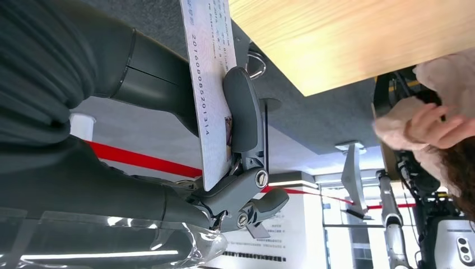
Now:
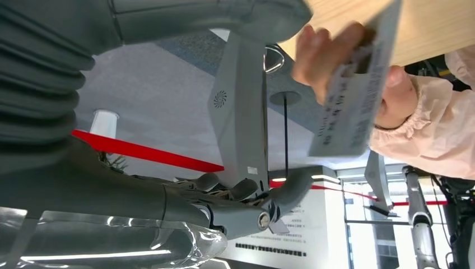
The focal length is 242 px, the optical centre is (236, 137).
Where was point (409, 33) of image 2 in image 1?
[383, 45]
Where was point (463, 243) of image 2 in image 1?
[430, 242]
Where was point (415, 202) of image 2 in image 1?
[387, 204]
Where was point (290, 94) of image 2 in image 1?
[271, 101]
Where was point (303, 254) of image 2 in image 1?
[283, 259]
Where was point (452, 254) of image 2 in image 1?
[421, 253]
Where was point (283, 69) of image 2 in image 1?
[263, 76]
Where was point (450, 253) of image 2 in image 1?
[418, 252]
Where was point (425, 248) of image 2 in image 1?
[397, 248]
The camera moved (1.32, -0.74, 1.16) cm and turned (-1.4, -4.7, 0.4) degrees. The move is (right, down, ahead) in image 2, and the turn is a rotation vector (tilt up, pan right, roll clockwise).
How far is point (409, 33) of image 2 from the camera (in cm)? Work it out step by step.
Match in image 1: (383, 45)
Lens distortion: small
Corrected for the turn = (383, 45) rotated by (1.4, 4.7, -0.4) degrees = (413, 32)
Disparity in x = 413 - 409 = 4 px, too small to triangulate
Depth by eye ≈ 40.4 cm
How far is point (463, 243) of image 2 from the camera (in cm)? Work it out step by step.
Match in image 1: (430, 242)
Lens distortion: small
Corrected for the turn = (430, 242) rotated by (1.4, 4.7, -0.4) degrees = (463, 241)
Disparity in y = 241 - 243 = -2 px, too small to triangulate
Depth by eye ≈ 131.9 cm
